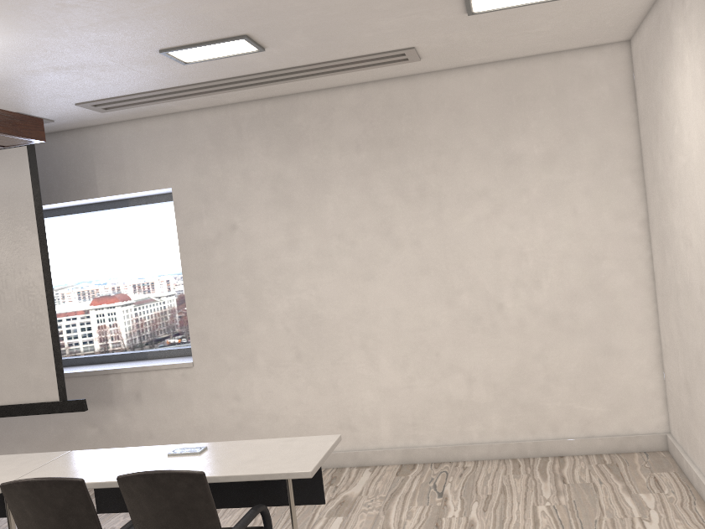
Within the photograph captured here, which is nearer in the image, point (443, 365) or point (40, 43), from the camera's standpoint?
point (40, 43)

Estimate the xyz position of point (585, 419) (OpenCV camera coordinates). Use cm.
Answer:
(171, 114, 543)

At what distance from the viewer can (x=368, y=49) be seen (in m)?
4.69

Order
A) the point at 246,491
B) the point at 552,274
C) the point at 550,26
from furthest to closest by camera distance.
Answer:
the point at 552,274 → the point at 550,26 → the point at 246,491

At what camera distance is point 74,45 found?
3932mm

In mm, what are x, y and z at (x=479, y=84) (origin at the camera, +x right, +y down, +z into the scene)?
(931, -1325, 5468)

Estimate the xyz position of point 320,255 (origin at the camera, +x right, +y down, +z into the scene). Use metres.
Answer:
(-0.25, -0.07, 5.78)

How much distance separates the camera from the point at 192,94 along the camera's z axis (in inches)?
212

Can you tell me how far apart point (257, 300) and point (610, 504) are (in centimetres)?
296

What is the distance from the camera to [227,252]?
5936 millimetres

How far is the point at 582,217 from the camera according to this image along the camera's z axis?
5.37 meters

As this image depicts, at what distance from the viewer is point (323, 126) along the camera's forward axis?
572 cm

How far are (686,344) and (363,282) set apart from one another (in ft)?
7.62

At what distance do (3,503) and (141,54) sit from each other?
103 inches

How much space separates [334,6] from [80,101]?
2.33 metres

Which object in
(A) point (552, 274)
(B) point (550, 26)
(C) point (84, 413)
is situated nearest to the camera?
(B) point (550, 26)

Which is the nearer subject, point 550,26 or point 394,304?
point 550,26

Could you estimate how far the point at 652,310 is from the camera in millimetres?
5300

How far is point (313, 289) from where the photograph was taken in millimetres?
5805

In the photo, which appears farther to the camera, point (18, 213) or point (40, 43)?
point (18, 213)

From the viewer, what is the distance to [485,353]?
5556mm

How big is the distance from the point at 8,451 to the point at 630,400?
5140 millimetres

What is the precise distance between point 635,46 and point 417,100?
1.55m
